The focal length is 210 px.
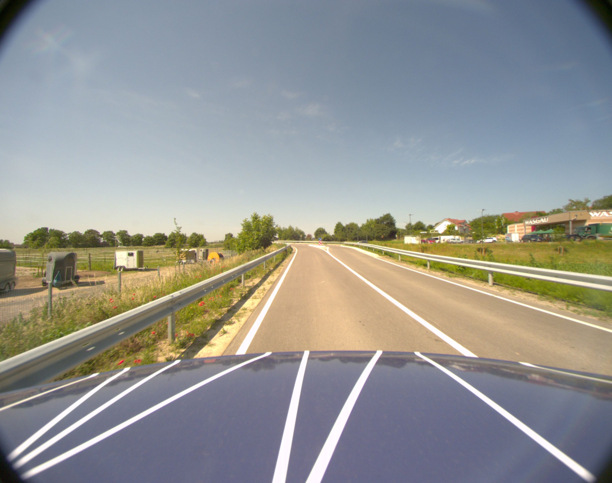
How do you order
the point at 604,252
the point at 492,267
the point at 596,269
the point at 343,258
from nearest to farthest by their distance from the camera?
the point at 492,267
the point at 343,258
the point at 596,269
the point at 604,252

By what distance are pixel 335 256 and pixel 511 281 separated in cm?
1247

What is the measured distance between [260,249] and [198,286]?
14587 mm

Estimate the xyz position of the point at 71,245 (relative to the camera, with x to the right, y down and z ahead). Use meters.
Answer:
(-38.22, 0.29, 34.83)

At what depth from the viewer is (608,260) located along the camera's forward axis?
31335 millimetres

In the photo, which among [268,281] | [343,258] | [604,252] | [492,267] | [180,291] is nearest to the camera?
[180,291]

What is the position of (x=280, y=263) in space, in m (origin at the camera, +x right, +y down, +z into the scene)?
(-1.84, 1.36, 14.86)

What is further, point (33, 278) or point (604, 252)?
point (604, 252)

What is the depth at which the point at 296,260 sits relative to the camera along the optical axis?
16.5 meters

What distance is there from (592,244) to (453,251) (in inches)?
780

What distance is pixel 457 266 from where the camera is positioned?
29.0ft

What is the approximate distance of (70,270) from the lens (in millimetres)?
16389

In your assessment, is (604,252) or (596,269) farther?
(604,252)

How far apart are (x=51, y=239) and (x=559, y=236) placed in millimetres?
65707

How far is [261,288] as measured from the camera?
766 centimetres

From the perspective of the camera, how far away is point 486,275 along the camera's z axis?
834 cm

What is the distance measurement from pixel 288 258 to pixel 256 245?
14.1 ft

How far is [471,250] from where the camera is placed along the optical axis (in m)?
40.4

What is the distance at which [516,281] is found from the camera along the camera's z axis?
6.96 m

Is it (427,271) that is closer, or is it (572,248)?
(427,271)

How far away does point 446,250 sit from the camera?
41.6 meters

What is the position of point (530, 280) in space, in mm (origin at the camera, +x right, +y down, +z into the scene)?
(6003, 988, 5785)

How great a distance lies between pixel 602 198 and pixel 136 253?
141580mm
